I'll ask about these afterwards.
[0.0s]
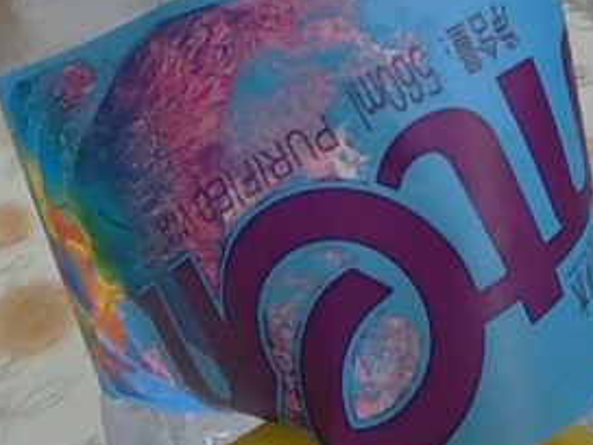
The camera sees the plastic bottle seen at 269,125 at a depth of 0.077 metres.
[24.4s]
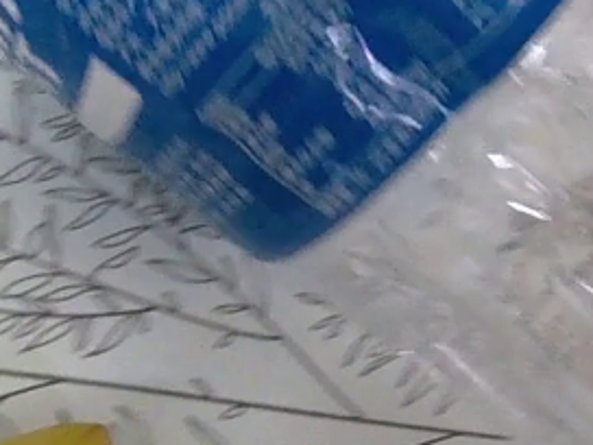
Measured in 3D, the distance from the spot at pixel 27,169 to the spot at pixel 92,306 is 0.021 metres.
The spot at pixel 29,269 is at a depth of 0.121 metres.
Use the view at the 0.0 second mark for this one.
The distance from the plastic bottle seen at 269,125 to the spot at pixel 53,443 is 0.267 metres.
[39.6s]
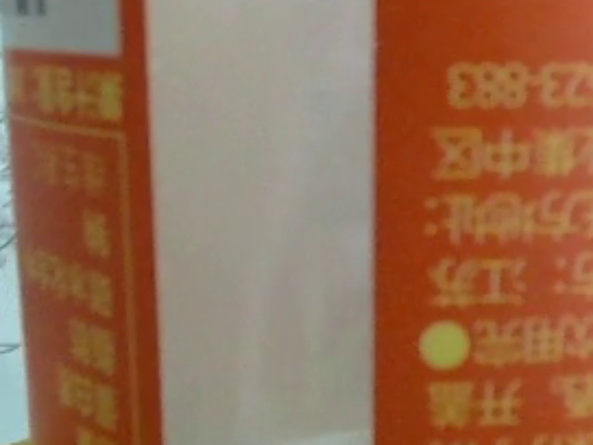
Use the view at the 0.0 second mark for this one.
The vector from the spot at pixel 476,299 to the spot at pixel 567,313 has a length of 0.010 metres.
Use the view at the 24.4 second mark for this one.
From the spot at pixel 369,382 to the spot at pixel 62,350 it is 0.046 metres.
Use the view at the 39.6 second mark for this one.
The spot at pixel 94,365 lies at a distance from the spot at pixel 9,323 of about 0.174 metres.
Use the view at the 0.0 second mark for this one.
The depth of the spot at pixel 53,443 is 0.317 metres.
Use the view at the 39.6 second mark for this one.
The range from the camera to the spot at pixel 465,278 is 0.046 metres.
